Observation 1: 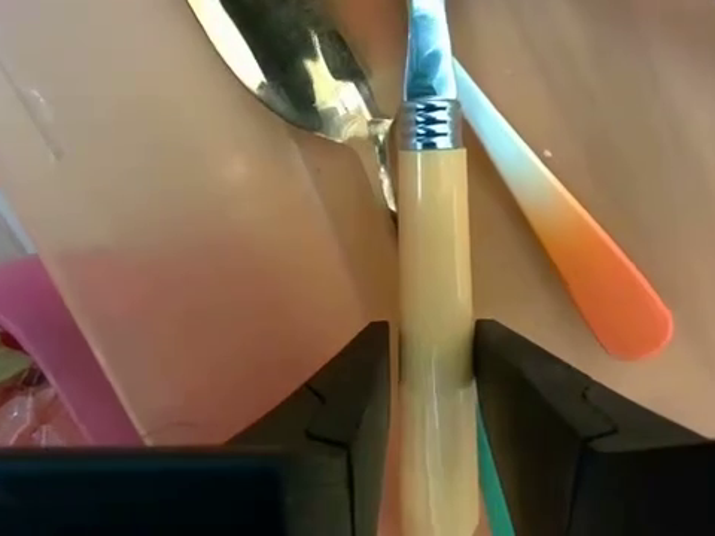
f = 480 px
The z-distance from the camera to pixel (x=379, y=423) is 3.2 inches.
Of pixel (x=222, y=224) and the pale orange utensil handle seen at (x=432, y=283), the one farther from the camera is pixel (x=222, y=224).
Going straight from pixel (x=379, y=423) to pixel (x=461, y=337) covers 1.0 inches.
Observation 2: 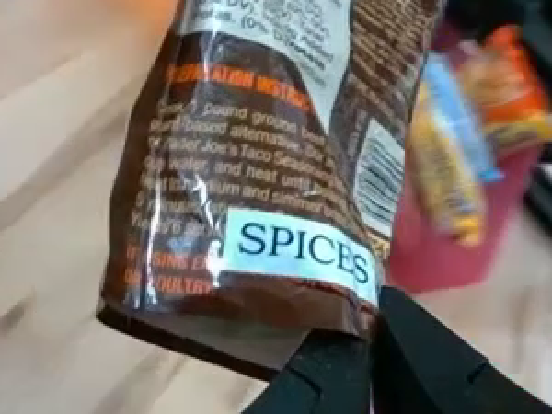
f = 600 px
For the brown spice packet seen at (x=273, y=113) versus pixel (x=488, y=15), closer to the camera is the brown spice packet seen at (x=273, y=113).
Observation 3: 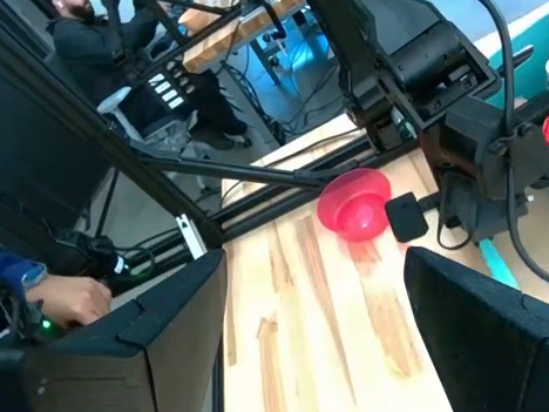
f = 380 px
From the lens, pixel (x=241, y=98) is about 67.8 inches away.
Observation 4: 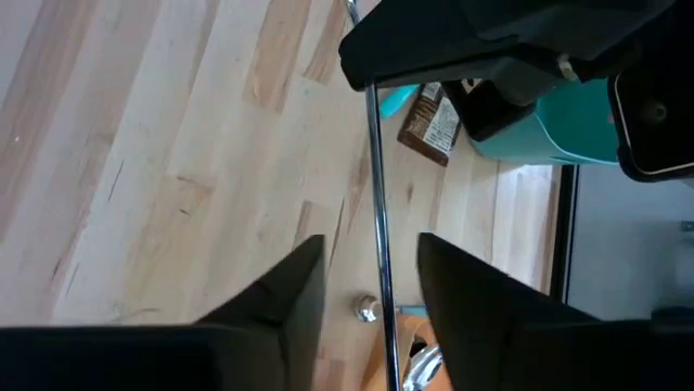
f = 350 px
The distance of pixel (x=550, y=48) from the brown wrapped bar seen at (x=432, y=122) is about 13.0 inches.
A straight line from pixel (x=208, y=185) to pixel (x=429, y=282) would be 11.0 inches long.
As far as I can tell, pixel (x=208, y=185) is 13.0 inches from the camera.
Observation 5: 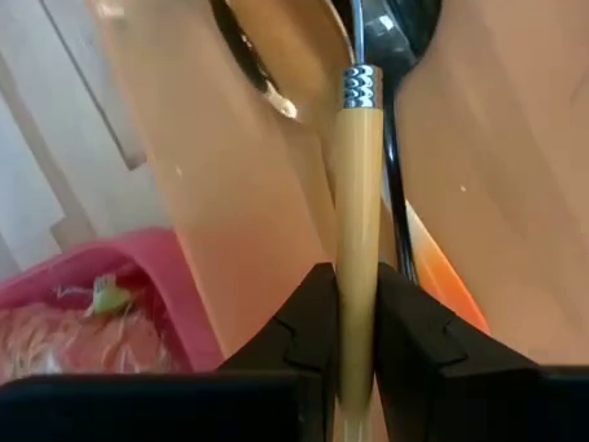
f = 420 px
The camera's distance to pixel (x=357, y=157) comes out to 3.5 inches.
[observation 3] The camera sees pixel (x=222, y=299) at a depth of 3.9 inches.
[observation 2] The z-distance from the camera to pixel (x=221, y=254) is 3.5 inches.
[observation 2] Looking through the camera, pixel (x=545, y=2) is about 39.1 inches away.
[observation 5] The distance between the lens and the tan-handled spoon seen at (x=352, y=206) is 3.5 inches.
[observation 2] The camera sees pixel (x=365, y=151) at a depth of 4.7 inches.
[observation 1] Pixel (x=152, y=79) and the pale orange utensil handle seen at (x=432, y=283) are 3.7 inches apart.
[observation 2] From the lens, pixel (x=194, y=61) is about 3.9 inches away.
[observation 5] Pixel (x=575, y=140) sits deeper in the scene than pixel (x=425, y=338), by 2.4 inches.
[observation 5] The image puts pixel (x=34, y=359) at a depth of 5.4 inches.
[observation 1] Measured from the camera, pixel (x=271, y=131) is 4.9 inches away.
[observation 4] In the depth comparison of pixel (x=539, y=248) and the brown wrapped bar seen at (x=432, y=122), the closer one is the brown wrapped bar seen at (x=432, y=122).
